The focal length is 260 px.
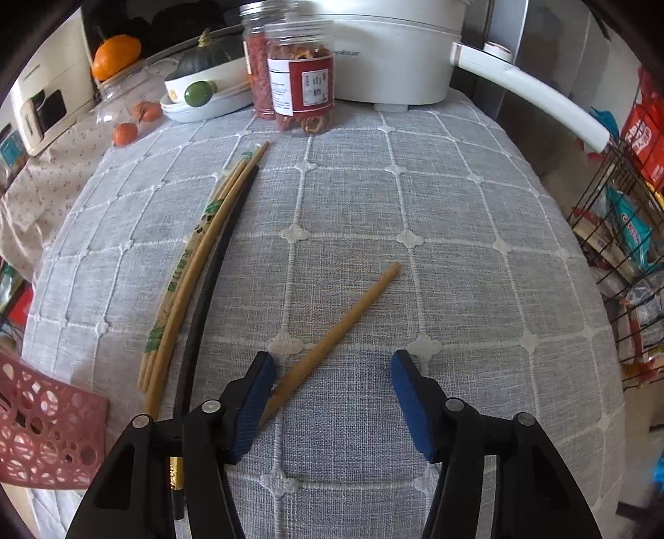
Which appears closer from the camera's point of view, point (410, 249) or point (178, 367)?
point (178, 367)

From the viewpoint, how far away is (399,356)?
0.108 meters

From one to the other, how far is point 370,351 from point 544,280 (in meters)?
0.138

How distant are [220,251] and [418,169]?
0.162 m

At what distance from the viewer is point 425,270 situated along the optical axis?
14.2 cm

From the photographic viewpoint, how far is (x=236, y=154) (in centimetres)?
19.7

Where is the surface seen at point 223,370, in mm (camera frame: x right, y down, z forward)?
(-56, 40, 117)

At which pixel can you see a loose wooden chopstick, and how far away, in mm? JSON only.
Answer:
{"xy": [336, 336], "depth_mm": 124}

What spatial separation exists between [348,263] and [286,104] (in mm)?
159

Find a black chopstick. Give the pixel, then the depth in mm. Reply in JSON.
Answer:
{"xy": [212, 274], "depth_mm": 139}

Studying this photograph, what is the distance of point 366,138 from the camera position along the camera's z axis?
204 mm

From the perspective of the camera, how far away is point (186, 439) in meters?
0.057

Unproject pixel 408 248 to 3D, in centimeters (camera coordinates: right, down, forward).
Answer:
(4.5, -2.6, 14.9)

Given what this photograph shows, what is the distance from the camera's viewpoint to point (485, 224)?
158mm

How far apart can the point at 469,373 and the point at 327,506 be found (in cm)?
9.6

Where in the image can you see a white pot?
(394, 54)

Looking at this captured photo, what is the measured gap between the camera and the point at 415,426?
7.7cm

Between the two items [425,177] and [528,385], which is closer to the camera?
[528,385]

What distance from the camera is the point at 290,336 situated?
12.6 centimetres

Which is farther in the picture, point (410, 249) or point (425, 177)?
point (425, 177)
